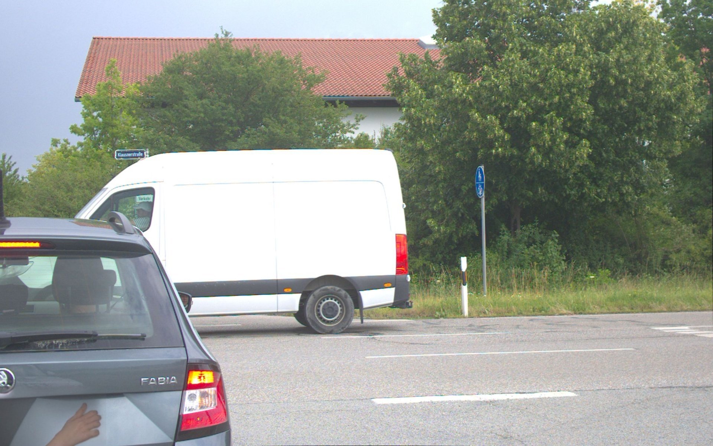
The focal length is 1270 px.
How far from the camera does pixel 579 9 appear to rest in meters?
31.7

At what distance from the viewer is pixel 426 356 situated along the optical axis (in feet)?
46.7

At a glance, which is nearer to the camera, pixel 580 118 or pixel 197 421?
pixel 197 421

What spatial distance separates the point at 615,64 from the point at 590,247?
6.37 m

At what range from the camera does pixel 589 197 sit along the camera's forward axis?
30374 millimetres

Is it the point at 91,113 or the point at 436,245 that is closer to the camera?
the point at 436,245

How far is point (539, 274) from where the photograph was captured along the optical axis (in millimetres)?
29741

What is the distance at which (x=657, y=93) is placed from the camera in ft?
97.9

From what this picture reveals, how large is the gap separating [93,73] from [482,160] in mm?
23427

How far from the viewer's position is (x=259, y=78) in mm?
35937

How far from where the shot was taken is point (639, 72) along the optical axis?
96.6 ft

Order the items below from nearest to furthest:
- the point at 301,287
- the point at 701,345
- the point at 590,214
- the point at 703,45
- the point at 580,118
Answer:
the point at 701,345, the point at 301,287, the point at 580,118, the point at 590,214, the point at 703,45

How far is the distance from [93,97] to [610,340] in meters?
31.4

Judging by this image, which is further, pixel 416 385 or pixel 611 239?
pixel 611 239

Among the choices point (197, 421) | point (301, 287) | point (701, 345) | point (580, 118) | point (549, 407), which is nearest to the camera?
point (197, 421)

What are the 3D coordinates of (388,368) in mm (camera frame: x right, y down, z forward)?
(352, 1525, 13029)

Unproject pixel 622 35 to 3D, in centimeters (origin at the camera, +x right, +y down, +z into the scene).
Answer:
(623, -422, 2954)

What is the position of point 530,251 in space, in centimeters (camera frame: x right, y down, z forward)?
(413, 75, 2969)

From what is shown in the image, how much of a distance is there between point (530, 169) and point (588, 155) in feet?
5.32

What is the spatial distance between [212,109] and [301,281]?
1822 cm

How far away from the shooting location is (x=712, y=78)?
122ft

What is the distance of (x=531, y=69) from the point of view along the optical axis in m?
28.7

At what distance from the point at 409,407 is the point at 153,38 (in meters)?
49.9
